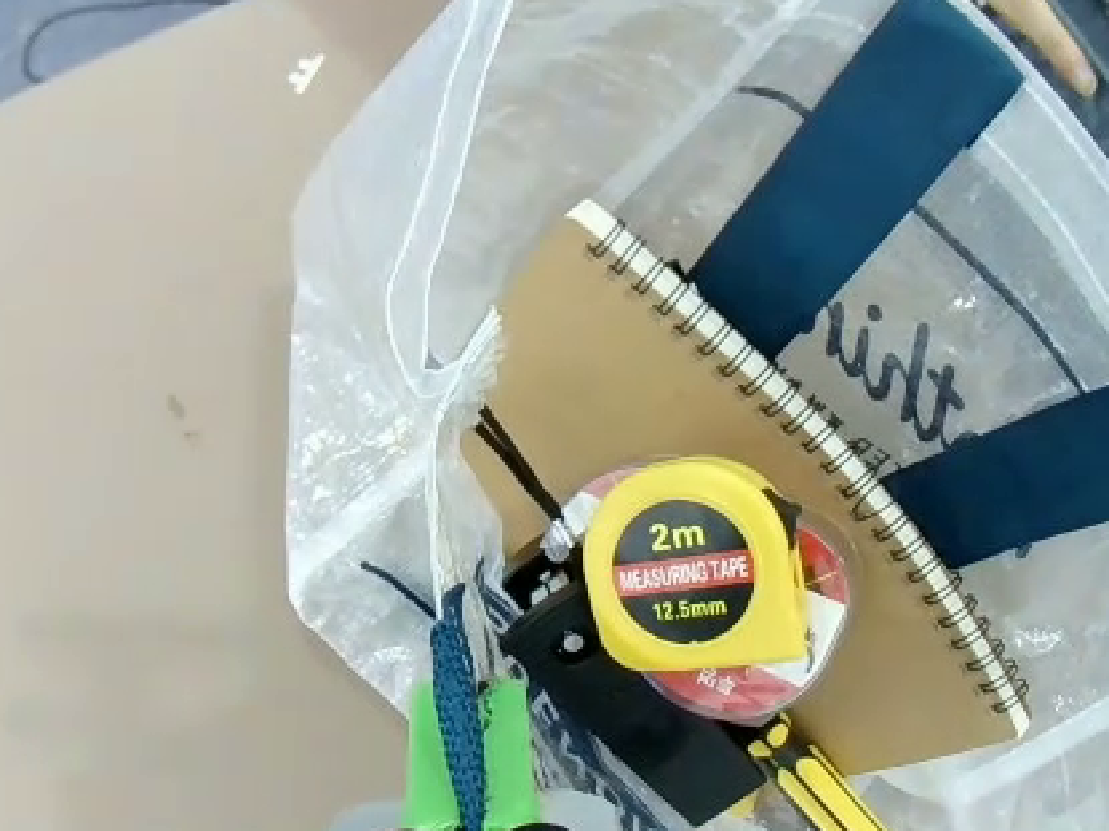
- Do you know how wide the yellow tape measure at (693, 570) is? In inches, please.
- Side to side, the width of the yellow tape measure at (693, 570) is about 2.0 in.
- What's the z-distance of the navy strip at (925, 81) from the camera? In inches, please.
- Seen from the camera, the navy strip at (925, 81) lies at a depth of 7.3 in.
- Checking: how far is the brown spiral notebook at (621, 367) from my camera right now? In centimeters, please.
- The range from the camera to the brown spiral notebook at (621, 367) is 24.0 cm.
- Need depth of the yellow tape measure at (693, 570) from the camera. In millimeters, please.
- Looking through the camera, the yellow tape measure at (693, 570) is about 220 mm away.
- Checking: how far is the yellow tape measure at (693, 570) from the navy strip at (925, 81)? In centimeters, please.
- Taking depth into account, the yellow tape measure at (693, 570) and the navy strip at (925, 81) are 12.3 cm apart.
